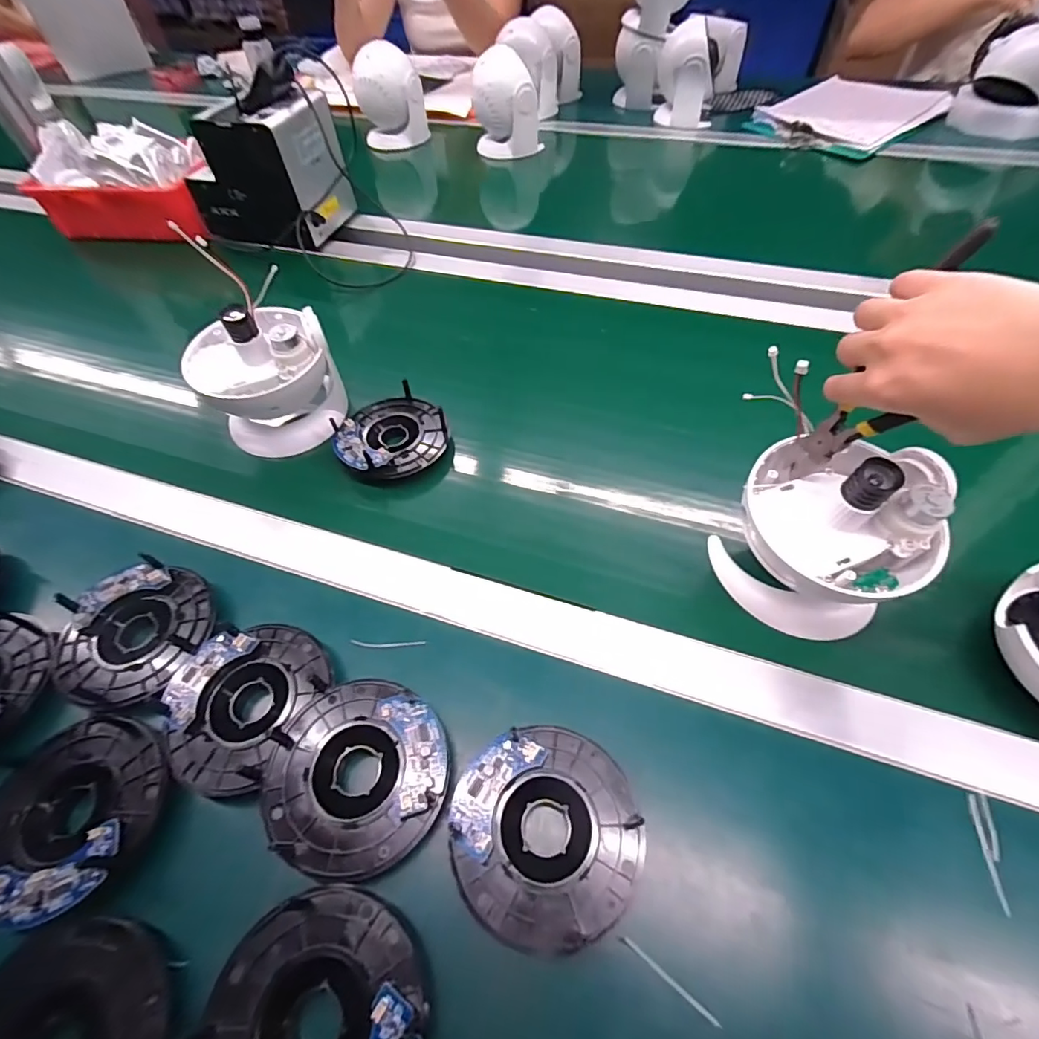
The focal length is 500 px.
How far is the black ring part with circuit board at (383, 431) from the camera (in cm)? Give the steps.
Endpoints: (347, 470), (441, 407)
Physical size ≈ 10.4 cm
Apparent size = sqrt((441 - 347)^2 + (470 - 407)^2) = 113 px
Depth = focal length * physical size / apparent size = 500 * 10.4 / 113 = 46.0 cm
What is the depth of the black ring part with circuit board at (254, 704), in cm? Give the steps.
Endpoints: (291, 626), (181, 783)
Physical size ≈ 12.3 cm
Apparent size = sqrt((291 - 181)^2 + (783 - 626)^2) = 192 px
Depth = focal length * physical size / apparent size = 500 * 12.3 / 192 = 32.0 cm
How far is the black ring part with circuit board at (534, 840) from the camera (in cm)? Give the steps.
Endpoints: (549, 725), (549, 956)
Physical size ≈ 12.7 cm
Apparent size = 956 - 725 = 231 px
Depth = focal length * physical size / apparent size = 500 * 12.7 / 231 = 27.5 cm
